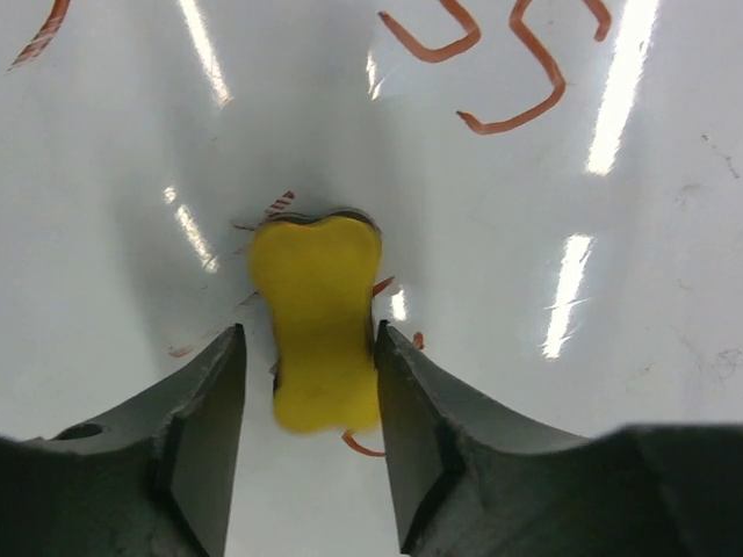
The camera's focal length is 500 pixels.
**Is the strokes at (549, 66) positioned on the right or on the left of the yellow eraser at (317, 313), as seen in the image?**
Right

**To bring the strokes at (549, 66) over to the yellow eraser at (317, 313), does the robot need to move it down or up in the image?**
Down

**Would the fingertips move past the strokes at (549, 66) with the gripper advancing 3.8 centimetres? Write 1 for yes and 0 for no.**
0

